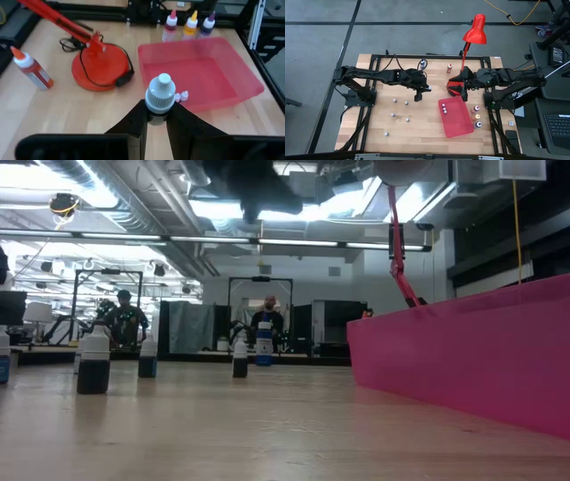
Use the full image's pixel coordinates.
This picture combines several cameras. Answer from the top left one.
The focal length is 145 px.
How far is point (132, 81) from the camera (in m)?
0.381
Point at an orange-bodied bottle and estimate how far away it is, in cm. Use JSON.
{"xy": [31, 69], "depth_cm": 29.0}
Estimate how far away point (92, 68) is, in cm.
35.6
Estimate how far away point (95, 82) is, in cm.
33.5
